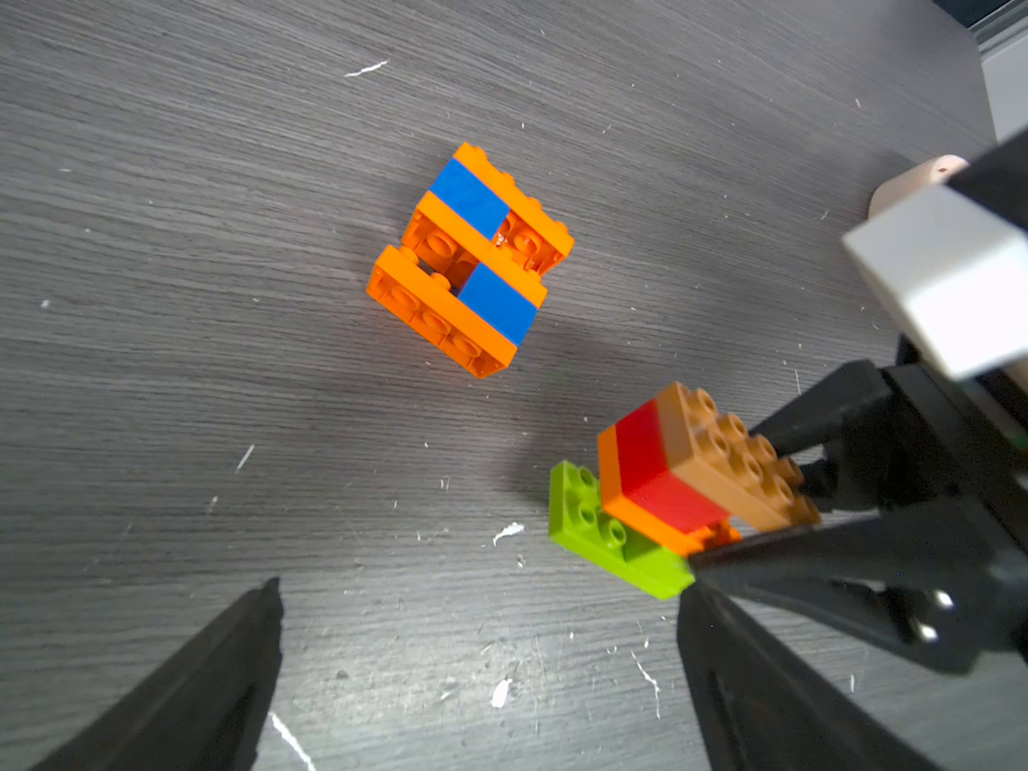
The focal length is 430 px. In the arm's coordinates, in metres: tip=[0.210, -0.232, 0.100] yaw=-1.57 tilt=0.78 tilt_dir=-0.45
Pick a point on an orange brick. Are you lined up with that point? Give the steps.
Orange brick: pixel (412, 293)
Spot straight below the gripper: (384, 553)
Error right in the image ~ 0.000 m
Error up in the image ~ 0.091 m
Image right, in the arm's axes = (cos(yaw), sin(yaw)) = (cos(-1.57), sin(-1.57)) = (0.001, -1.000)
Image up, in the arm's axes = (-sin(yaw), cos(yaw)) = (1.000, 0.001)
Move = error right * image right + error up * image up = 0.000 * (0.001, -1.000) + 0.091 * (1.000, 0.001) = (0.091, 0.000) m
Goal = tip + move = (0.210, -0.232) + (0.091, 0.000) = (0.301, -0.232) m
Distance to move = sqrt(0.091**2 + 0.000**2) = 0.091 m
Lined up (within 0.02 m)? 0.091 >= 0.02, so no
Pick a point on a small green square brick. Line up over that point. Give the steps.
Small green square brick: pixel (597, 536)
Spot straight below the gripper: (384, 553)
Error right in the image ~ 0.071 m
Error up in the image ~ 0.007 m
Image right, in the arm's axes = (cos(yaw), sin(yaw)) = (cos(-1.57), sin(-1.57)) = (0.001, -1.000)
Image up, in the arm's axes = (-sin(yaw), cos(yaw)) = (1.000, 0.001)
Move = error right * image right + error up * image up = 0.071 * (0.001, -1.000) + 0.007 * (1.000, 0.001) = (0.007, -0.071) m
Goal = tip + move = (0.210, -0.232) + (0.007, -0.071) = (0.217, -0.303) m
Distance to move = sqrt(0.007**2 + (-0.071)**2) = 0.071 m
Lined up to begin with (within 0.02 m)? 0.071 >= 0.02, so no
